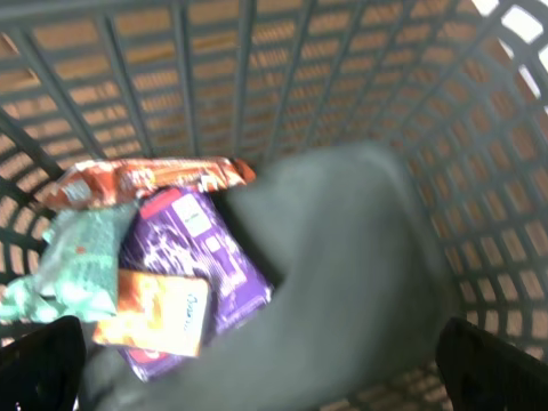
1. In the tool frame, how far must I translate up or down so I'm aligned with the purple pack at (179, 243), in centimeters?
down by 8.7 cm
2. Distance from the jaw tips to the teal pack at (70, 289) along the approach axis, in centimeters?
approximately 11.7 cm
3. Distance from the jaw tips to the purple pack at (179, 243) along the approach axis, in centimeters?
approximately 18.5 cm
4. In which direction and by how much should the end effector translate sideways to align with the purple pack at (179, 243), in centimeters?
left by 6.4 cm
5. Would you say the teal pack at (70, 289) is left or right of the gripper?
left
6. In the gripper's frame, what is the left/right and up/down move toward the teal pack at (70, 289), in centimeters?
left by 12.1 cm, down by 7.9 cm
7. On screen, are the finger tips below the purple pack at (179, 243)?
yes
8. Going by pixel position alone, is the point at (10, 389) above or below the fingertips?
below
